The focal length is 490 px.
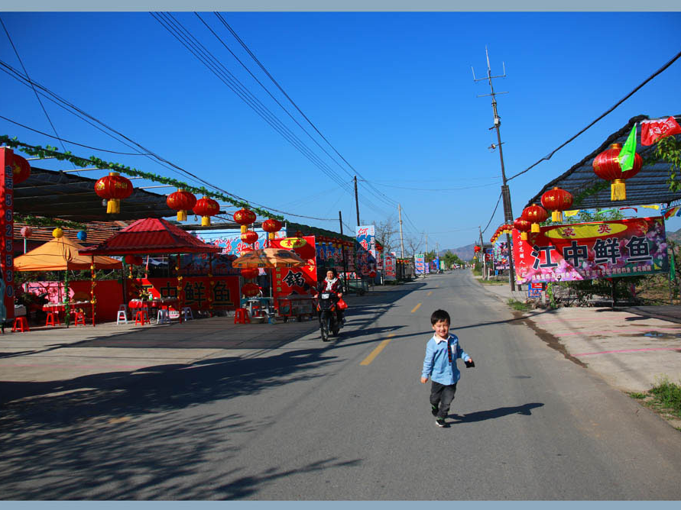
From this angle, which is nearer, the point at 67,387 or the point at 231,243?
the point at 67,387

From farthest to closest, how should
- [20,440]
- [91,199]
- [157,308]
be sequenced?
[157,308] > [91,199] > [20,440]

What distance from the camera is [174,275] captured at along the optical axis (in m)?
20.8

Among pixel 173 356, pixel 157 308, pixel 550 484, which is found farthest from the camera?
pixel 157 308

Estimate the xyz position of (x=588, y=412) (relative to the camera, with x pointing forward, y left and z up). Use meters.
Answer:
(5.46, -2.81, -1.79)

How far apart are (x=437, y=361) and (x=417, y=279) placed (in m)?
64.2

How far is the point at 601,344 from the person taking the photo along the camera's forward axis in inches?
380

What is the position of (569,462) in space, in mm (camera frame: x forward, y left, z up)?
(4091, -1946, -1761)

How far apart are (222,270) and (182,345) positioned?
29.1 feet

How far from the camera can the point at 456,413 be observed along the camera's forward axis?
5.59 metres

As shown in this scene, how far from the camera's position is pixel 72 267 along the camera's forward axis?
1778 cm

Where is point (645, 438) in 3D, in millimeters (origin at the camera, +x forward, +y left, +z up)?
(4582, -2904, -1751)

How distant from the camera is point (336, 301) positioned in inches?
477

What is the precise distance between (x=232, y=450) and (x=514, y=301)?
59.4ft

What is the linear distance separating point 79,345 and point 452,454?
11.0 meters

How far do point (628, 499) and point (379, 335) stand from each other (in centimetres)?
896

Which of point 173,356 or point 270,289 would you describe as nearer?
point 173,356

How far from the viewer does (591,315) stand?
14.3 meters

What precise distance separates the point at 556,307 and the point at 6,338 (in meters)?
17.7

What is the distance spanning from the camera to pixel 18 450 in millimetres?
4915

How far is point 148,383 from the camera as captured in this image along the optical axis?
303 inches

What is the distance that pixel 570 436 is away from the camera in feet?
15.5
